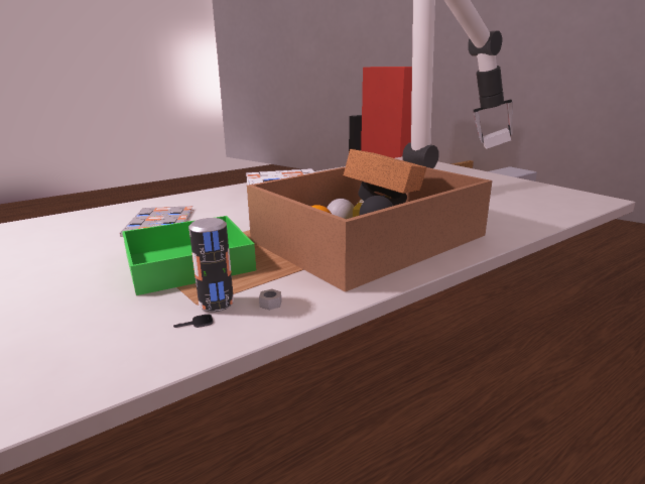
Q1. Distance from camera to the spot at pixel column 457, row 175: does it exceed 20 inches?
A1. yes

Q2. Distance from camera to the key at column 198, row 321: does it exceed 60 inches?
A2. no

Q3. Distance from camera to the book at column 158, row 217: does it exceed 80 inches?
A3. no

